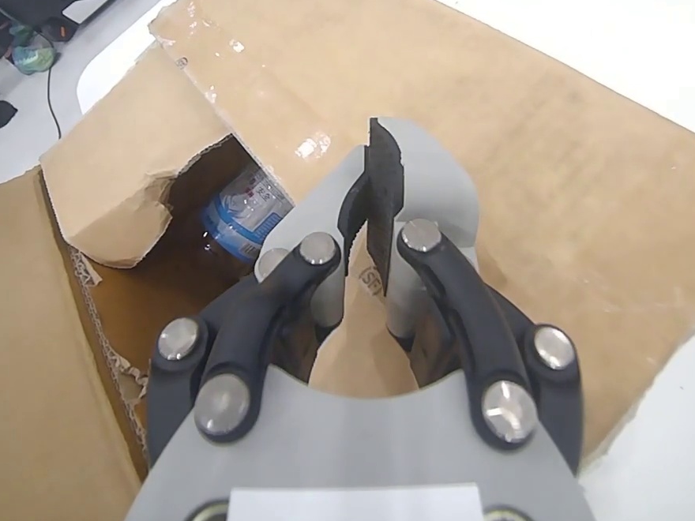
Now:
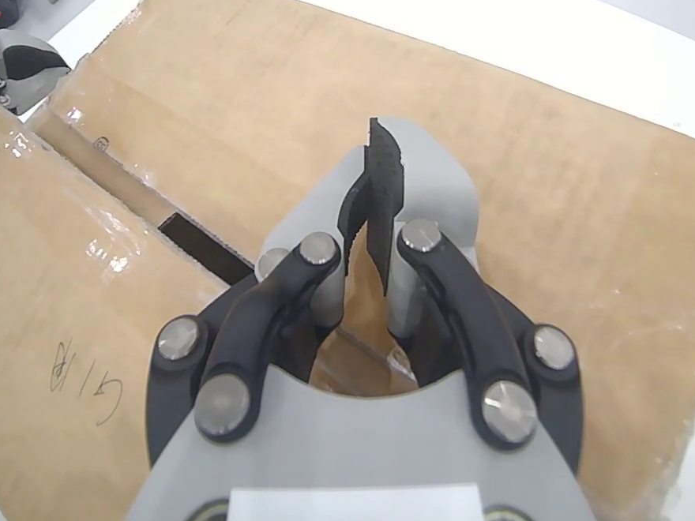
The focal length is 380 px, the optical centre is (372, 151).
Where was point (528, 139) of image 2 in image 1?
[545, 116]
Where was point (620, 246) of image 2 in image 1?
[611, 225]
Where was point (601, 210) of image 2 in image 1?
[601, 190]
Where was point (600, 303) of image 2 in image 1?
[579, 273]
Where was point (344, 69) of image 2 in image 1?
[389, 38]
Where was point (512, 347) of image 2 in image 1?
on the gripper
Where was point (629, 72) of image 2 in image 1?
out of view
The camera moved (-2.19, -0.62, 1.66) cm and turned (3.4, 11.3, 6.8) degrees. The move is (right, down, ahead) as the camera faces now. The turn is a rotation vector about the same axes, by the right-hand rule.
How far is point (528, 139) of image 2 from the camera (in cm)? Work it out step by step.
Same point in image 1: (545, 116)
Lens distortion: small
With the camera's turn undone = (545, 116) rotated by (-3.4, -11.3, -6.8) degrees = (457, 126)
Shift in x = 457 - 528 = -71 px
Pixels from centre = 457 - 372 = 85 px
Depth = (focal length * move right - pixels from centre * move ahead) / shift = (380 * (-2.19) - 85 * 1.66) / (-71) = (-832.2 - 141.1) / (-71) = -973.3 / (-71) = 13.7 cm
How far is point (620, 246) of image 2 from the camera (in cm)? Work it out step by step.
Same point in image 1: (611, 225)
Lens distortion: too large to triangulate
Depth ≈ 11.5 cm
